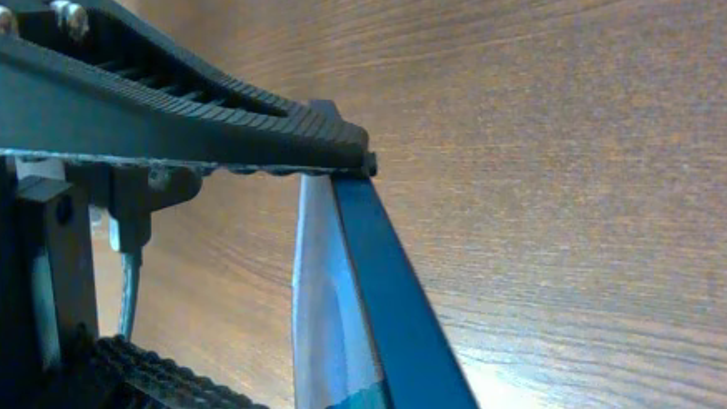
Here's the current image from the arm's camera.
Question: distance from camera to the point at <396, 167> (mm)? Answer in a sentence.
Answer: Along the camera's viewing axis, the point at <396, 167> is 350 millimeters out.

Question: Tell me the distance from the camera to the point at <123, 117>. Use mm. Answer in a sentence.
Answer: The camera's distance to the point at <123, 117> comes out to 76 millimeters.

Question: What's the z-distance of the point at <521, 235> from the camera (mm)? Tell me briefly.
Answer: The point at <521, 235> is at a depth of 278 millimeters.

